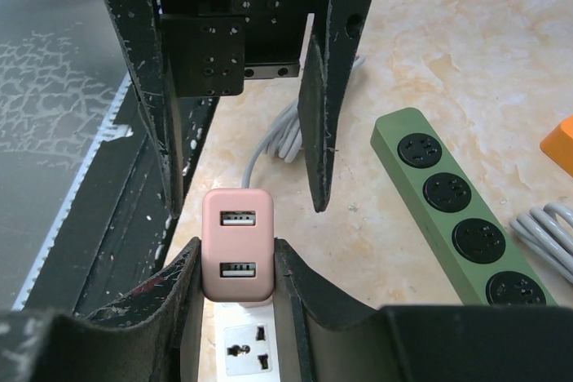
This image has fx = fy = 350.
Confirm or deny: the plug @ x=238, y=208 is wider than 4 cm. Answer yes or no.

no

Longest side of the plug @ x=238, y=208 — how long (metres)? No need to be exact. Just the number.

0.04

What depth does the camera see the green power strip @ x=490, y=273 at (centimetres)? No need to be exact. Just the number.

26

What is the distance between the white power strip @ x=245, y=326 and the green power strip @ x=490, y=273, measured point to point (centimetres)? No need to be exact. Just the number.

18

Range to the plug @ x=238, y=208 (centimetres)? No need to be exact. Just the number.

12

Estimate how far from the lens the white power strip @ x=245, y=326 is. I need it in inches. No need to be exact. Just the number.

10

